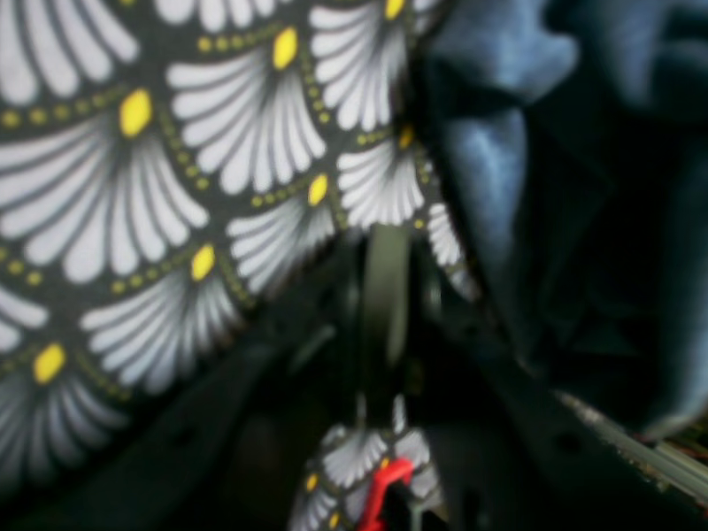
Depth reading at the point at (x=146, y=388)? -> 8.8 cm
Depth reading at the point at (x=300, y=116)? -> 9.1 cm
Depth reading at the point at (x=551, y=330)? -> 14.7 cm
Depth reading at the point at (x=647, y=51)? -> 10.4 cm
